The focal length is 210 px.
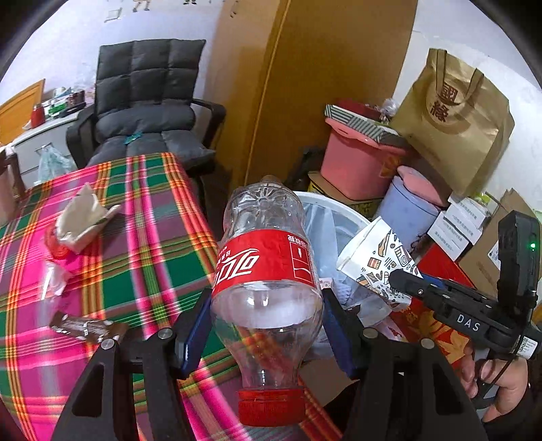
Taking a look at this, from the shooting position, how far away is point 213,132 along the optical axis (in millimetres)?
681

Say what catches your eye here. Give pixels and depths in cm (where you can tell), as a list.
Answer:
- plaid worktop (135,210): 24.1 cm
- wadded tissue (83,217)

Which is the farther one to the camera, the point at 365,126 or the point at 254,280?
the point at 365,126

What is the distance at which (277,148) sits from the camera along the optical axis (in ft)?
1.932

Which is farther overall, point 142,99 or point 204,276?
point 142,99

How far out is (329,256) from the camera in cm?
38.5

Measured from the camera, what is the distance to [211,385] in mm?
124

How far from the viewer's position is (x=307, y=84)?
1.510 feet

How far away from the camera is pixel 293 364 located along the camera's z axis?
0.274 ft

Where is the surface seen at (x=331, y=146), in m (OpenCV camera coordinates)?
(0.196, -0.283, 0.584)

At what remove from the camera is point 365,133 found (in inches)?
17.55

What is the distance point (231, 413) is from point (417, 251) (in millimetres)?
674

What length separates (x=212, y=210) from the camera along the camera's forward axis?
0.862 m

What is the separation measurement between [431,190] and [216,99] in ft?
2.845

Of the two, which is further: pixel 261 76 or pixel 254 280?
pixel 261 76

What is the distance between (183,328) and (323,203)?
1.040ft

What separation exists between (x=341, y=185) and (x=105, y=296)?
63.2 cm

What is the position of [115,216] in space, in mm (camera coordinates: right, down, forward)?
(-206, -28, 224)
